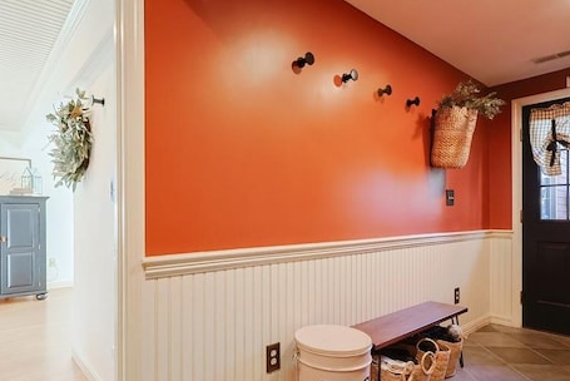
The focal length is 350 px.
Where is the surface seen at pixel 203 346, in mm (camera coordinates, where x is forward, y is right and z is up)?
(1438, -351, -669)

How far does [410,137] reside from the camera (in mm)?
2749

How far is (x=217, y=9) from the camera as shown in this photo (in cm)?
160

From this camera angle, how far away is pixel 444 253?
119 inches

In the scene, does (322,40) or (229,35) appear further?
(322,40)

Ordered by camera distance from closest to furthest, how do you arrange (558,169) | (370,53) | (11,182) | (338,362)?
(338,362)
(370,53)
(558,169)
(11,182)

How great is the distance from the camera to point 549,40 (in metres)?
2.85

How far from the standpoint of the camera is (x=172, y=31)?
4.76ft

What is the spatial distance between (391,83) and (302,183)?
3.78 ft

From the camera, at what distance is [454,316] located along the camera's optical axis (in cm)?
239

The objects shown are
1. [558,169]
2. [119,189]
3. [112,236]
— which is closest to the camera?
[119,189]

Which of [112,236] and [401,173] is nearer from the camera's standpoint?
[112,236]

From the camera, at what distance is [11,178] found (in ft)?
15.8

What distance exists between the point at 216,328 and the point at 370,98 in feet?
5.64

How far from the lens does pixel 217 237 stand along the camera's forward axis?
1.54m

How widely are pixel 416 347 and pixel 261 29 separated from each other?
1983 millimetres

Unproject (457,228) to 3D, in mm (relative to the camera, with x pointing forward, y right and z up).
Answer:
(3254, 1499, -350)

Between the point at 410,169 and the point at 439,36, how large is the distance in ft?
3.13

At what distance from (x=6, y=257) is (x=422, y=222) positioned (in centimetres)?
472

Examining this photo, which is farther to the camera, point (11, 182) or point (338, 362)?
point (11, 182)

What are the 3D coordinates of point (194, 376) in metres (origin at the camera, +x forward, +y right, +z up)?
(1.40, -0.38, -0.78)

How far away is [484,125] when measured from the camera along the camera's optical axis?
3763mm

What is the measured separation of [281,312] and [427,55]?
232 cm
